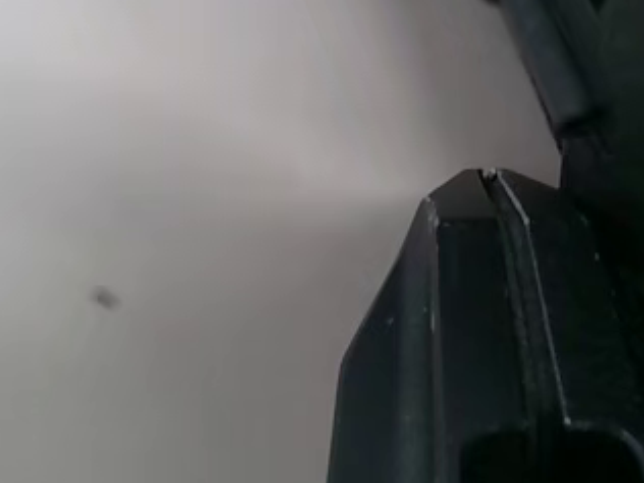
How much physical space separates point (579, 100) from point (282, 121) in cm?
4.6

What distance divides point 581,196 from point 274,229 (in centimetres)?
4.1

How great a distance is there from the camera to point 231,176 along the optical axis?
10.9 cm

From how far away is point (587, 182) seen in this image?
0.08m

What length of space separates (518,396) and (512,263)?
0.044 ft

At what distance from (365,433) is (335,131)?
0.182 feet

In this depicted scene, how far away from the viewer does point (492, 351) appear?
63mm

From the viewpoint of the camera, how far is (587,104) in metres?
0.08

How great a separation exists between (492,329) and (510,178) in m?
0.02

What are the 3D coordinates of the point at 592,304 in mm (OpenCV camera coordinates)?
(22, 5, 66)

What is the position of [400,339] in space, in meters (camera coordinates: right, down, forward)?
(0.007, 0.008, 0.067)

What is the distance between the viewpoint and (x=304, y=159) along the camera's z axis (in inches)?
4.27

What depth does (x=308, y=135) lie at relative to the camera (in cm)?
11.0

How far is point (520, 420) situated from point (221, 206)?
5.8 cm

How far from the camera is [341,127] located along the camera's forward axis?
0.360 feet

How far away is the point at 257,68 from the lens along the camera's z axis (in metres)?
0.12

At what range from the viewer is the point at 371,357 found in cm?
6.8

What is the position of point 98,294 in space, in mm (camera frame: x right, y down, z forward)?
(-27, 6, 104)
